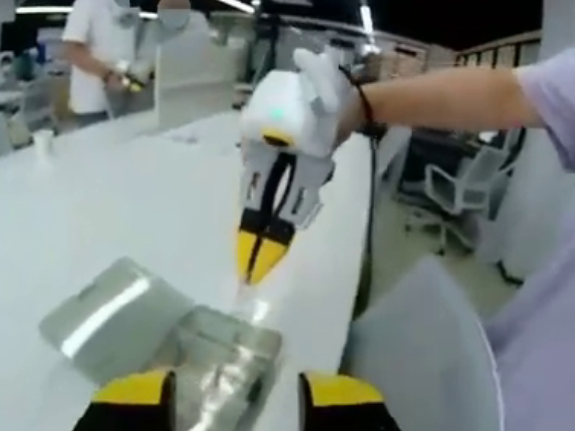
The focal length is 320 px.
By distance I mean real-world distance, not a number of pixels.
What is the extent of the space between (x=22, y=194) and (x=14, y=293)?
0.396 meters

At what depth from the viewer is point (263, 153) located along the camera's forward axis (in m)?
0.293

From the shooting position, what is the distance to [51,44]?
3.129m

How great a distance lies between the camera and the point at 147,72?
145.5cm

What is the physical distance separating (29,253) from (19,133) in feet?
7.984

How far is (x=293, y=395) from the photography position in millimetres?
343

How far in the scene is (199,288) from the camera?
47.5 cm

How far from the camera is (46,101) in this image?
85.64 inches

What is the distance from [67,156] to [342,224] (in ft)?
2.875

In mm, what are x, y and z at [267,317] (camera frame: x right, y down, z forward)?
(-26, 146, 452)

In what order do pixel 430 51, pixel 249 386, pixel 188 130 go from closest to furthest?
pixel 249 386 → pixel 188 130 → pixel 430 51

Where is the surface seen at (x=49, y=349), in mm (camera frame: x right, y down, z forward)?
(-292, 168, 299)

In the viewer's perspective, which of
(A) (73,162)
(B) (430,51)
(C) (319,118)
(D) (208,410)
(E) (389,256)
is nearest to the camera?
(C) (319,118)

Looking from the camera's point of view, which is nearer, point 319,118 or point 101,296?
point 319,118

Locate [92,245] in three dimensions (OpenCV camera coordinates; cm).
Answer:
(-34.7, 5.2, 50.5)

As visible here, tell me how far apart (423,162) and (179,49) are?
241.9cm

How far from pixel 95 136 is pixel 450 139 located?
9.698ft

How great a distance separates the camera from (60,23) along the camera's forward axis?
3.517 metres

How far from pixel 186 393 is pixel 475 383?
0.918ft

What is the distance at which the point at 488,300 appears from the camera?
1.906m

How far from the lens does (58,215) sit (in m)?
0.565

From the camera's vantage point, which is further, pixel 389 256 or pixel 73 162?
pixel 389 256

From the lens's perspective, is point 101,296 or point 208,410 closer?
point 208,410
